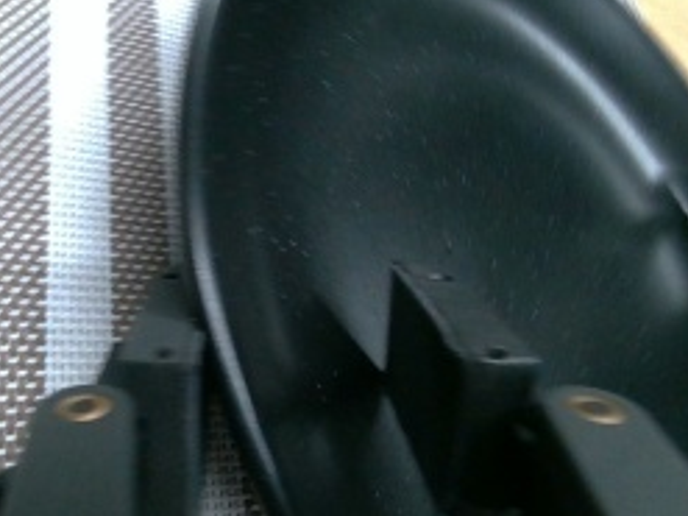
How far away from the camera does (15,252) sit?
94mm

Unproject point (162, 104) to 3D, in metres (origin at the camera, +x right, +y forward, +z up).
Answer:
(-0.038, 0.123, 0.032)

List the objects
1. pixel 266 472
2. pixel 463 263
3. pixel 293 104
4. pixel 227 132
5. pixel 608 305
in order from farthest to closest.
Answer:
pixel 608 305 > pixel 463 263 > pixel 293 104 > pixel 227 132 > pixel 266 472

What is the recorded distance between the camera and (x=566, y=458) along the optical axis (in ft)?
0.213

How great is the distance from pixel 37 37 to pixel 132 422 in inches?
3.39

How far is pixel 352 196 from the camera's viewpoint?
0.124 metres

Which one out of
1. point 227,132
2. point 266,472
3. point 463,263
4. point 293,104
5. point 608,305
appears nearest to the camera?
point 266,472

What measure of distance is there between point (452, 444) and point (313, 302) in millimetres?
34

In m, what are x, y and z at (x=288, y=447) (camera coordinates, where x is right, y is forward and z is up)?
(-0.008, 0.083, -0.026)

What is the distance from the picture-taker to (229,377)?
7.2 cm

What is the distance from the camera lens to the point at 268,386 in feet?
0.279

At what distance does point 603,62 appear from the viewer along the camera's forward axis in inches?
8.30

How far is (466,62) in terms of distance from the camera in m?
0.179

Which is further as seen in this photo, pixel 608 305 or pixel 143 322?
pixel 608 305

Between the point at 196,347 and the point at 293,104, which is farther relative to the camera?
the point at 293,104

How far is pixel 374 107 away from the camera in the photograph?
143mm

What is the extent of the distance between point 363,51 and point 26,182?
82 mm

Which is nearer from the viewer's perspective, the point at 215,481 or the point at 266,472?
the point at 266,472

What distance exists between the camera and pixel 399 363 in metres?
0.094

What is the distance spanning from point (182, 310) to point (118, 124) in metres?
0.055

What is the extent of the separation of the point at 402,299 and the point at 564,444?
33 mm

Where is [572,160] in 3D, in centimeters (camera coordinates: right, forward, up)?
(6.8, 19.8, 2.9)

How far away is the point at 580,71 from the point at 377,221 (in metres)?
0.118
